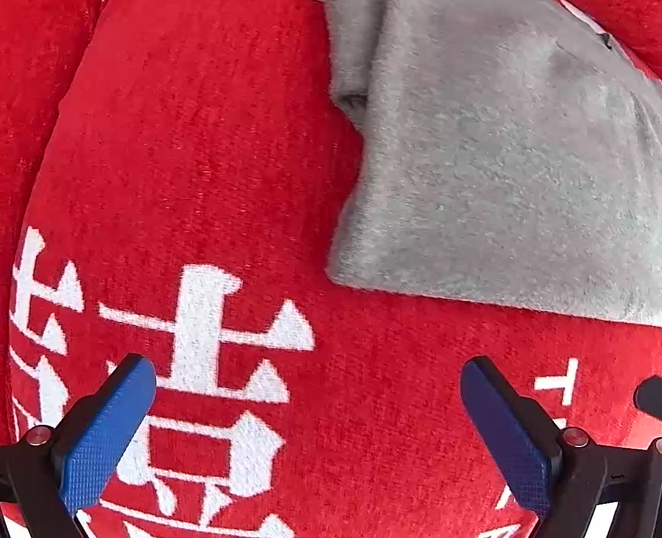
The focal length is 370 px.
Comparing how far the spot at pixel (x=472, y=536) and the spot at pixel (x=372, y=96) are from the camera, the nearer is the spot at pixel (x=372, y=96).
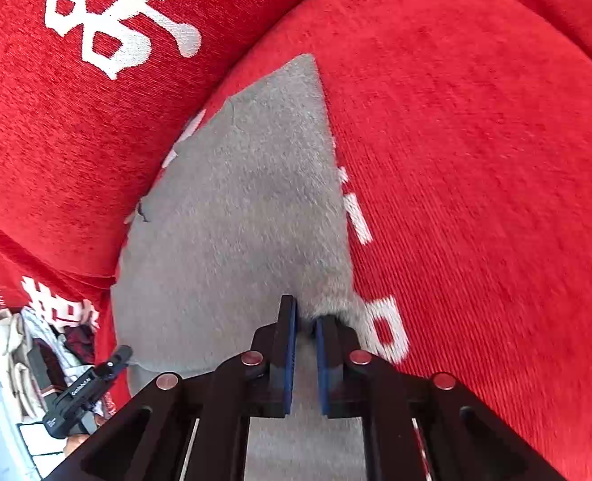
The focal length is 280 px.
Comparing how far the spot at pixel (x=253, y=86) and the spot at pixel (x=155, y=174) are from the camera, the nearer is the spot at pixel (x=253, y=86).
